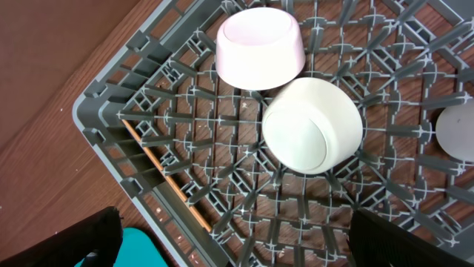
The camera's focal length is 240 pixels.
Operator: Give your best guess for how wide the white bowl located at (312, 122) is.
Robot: 4.2 inches wide.
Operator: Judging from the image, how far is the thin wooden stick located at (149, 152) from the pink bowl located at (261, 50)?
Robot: That's roughly 10.0 inches.
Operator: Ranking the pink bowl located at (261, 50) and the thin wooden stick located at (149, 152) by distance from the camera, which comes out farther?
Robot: the thin wooden stick
